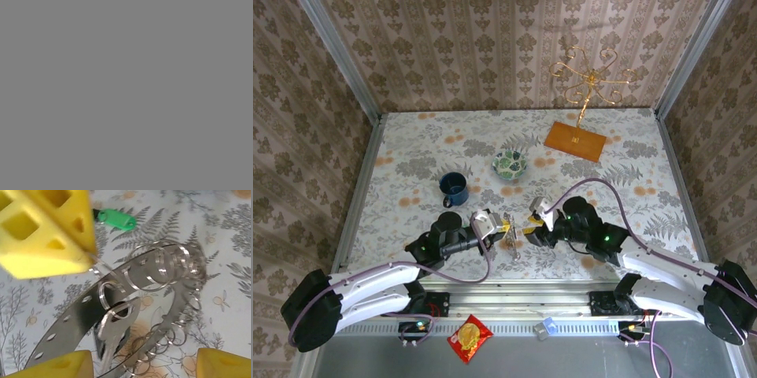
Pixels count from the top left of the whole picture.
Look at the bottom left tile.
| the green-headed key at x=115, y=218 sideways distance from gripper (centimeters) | left: 3.1 |
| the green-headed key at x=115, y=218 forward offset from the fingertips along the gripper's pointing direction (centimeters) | 24.7 |
